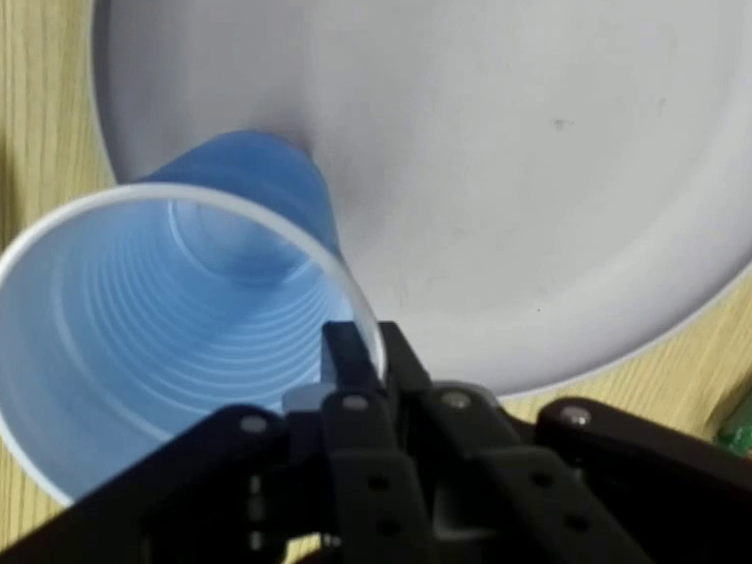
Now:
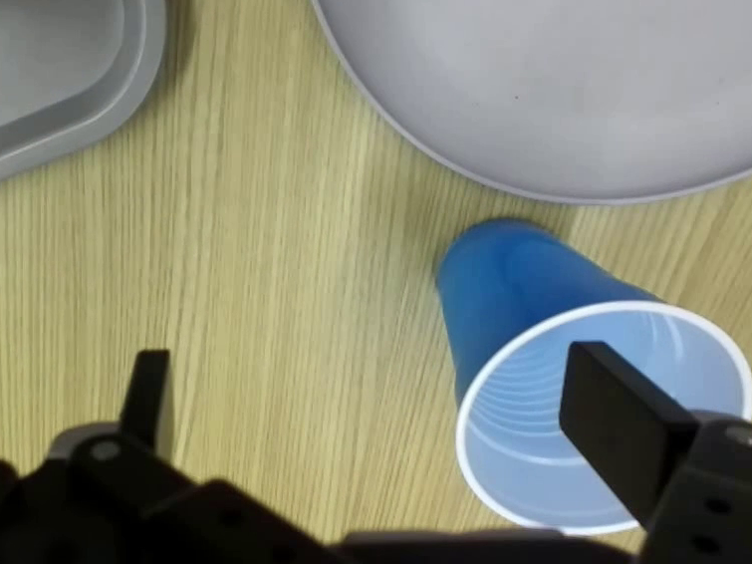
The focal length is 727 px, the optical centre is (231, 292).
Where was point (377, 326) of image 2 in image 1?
hidden
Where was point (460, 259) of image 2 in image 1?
hidden
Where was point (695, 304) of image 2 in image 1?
hidden
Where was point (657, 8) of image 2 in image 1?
[470, 221]
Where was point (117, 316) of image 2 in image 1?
out of view
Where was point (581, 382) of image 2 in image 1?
on the gripper
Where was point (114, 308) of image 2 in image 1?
out of view
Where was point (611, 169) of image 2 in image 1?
[435, 369]
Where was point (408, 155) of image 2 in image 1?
hidden
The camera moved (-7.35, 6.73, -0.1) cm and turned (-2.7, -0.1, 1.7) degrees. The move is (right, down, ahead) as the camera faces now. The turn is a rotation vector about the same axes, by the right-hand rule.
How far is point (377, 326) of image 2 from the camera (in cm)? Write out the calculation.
Same point in image 1: hidden, so can't triangulate
Depth ≈ 35.8 cm
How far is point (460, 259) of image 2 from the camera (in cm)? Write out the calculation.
Same point in image 1: hidden, so can't triangulate
Depth ≈ 31.8 cm
